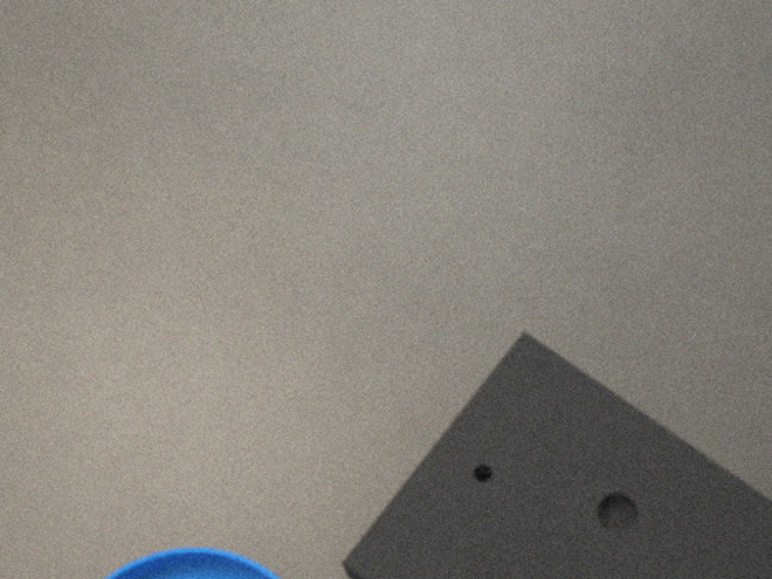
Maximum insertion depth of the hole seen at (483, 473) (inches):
0.4
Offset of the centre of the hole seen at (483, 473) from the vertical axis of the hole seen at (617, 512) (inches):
1.7
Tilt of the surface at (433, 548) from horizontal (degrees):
0
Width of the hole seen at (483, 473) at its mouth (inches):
0.2
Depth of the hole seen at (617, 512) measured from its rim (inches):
0.2
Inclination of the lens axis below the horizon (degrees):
66
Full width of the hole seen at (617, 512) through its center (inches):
0.5
